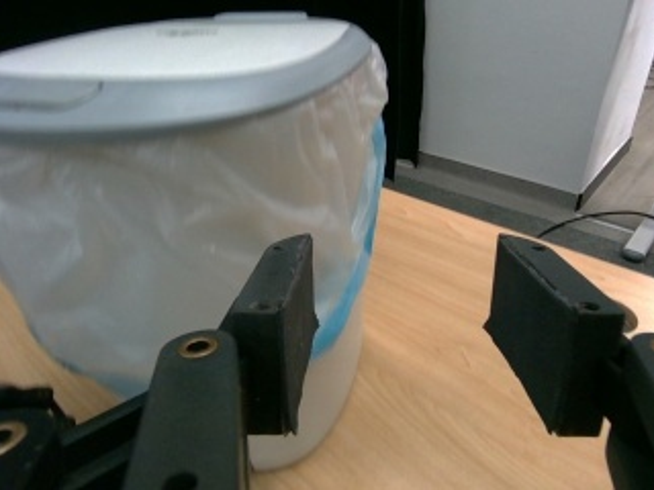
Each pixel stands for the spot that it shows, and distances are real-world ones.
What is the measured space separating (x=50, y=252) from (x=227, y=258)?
0.069 metres

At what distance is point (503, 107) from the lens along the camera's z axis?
5.542 ft

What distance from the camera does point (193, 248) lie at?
185 mm

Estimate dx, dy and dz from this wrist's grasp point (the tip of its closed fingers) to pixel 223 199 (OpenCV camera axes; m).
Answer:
(-0.058, -0.024, 0.065)

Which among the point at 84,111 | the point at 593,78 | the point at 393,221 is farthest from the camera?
the point at 593,78

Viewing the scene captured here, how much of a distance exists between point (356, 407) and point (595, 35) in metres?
1.562

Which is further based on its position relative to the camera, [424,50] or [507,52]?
[424,50]

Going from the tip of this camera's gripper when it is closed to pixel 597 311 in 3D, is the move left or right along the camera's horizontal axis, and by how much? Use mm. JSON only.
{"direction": "right", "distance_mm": 24}

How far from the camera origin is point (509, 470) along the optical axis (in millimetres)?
283

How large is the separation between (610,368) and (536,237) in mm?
1674

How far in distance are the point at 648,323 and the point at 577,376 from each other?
1.295 ft

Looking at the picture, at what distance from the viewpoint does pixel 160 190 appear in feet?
0.564

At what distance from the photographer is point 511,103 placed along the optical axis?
1.660 meters

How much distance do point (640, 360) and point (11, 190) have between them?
0.673 feet

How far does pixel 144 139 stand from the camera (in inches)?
6.35

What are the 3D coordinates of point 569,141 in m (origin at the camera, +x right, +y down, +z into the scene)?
(0.911, -0.389, 1.592)

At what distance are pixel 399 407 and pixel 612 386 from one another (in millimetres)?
284

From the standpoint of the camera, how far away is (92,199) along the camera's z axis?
0.574 ft

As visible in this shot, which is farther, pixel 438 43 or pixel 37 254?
pixel 438 43

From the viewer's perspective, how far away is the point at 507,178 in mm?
1824

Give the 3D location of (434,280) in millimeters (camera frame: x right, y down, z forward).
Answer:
(111, 37, 452)

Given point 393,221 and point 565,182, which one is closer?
point 393,221

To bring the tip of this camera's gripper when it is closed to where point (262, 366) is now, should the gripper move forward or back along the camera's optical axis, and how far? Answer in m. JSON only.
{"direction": "back", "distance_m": 0.038}

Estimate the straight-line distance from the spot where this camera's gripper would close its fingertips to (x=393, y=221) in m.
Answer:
0.452

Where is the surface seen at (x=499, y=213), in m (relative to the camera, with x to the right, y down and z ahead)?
(0.698, -0.128, 1.740)

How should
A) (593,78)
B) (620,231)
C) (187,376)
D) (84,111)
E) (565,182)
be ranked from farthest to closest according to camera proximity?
(565,182), (620,231), (593,78), (84,111), (187,376)

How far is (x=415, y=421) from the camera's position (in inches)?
12.61
